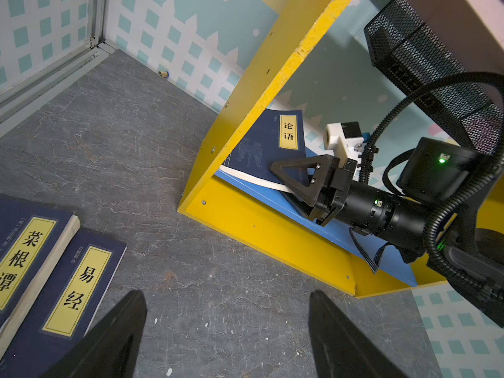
- Is it false that the navy book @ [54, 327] sits left of the photo's centre?
[A] yes
[B] no
- [B] no
- If the navy book were dragged vertically to the bottom of the photo, would the bottom-left quarter contain it?
[A] no
[B] yes
- [B] yes
